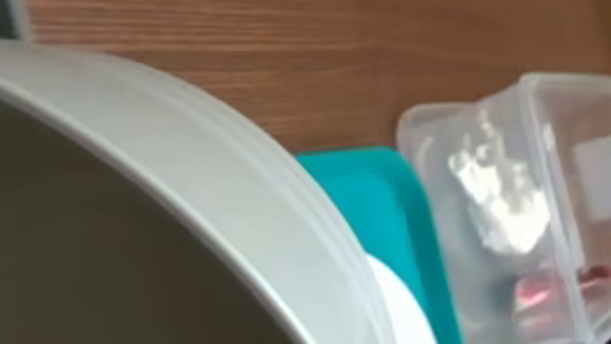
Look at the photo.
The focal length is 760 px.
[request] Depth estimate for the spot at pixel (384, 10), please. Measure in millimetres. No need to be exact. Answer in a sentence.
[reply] Relative to the camera, the spot at pixel (384, 10) sits at a depth of 564 millimetres.
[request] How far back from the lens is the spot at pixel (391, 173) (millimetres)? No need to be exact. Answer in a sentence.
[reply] From the viewpoint of this photo, the spot at pixel (391, 173) is 497 millimetres away.
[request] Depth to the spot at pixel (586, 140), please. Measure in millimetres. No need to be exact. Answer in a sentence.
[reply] The camera sees the spot at pixel (586, 140) at a depth of 732 millimetres.
